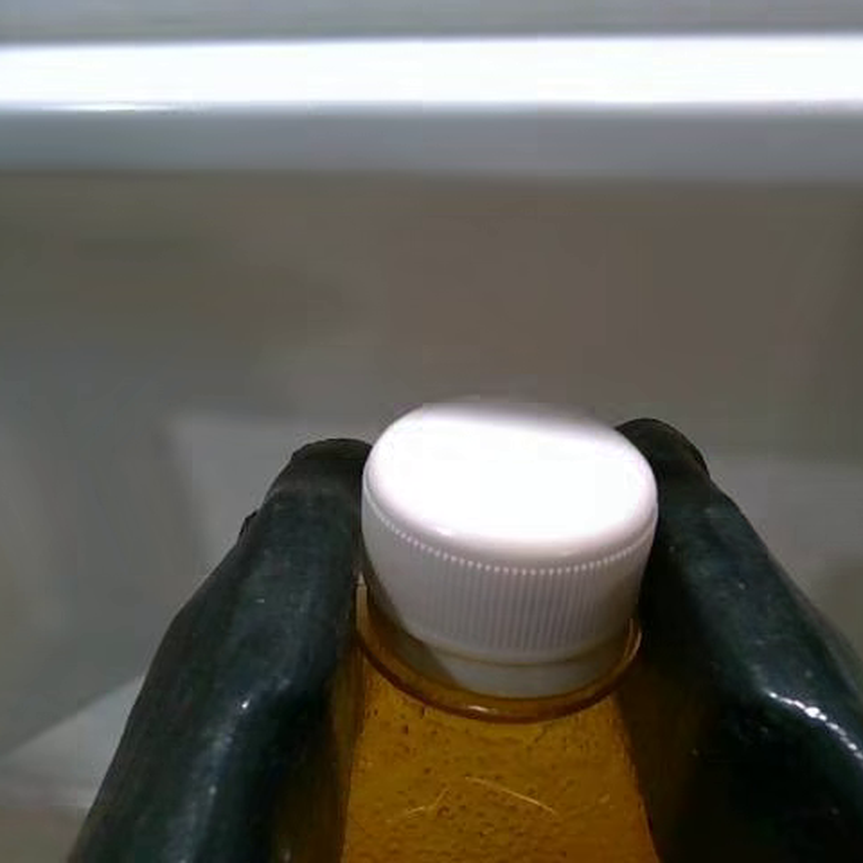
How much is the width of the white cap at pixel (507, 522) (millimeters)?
25 mm
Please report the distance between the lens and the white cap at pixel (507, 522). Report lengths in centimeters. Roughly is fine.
6 cm
